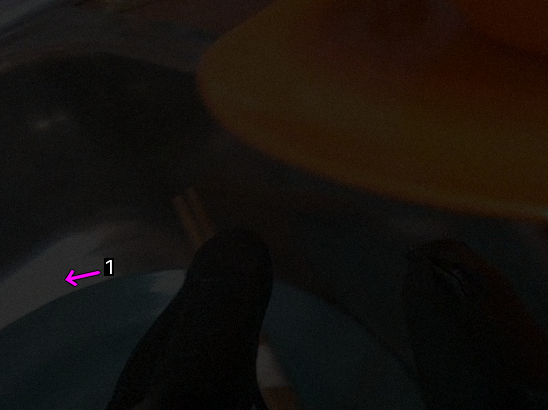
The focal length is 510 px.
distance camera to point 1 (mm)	341
